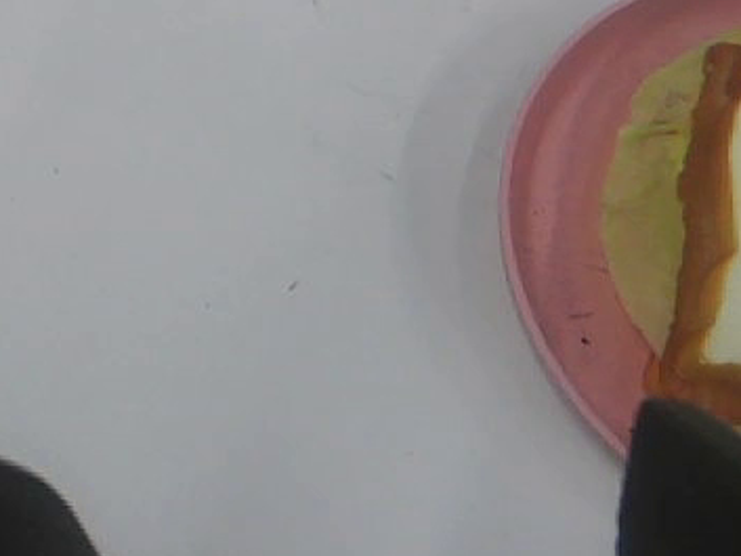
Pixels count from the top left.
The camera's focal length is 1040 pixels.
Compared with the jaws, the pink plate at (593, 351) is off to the right.
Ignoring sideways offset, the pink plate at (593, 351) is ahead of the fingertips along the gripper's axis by 20.4 cm.
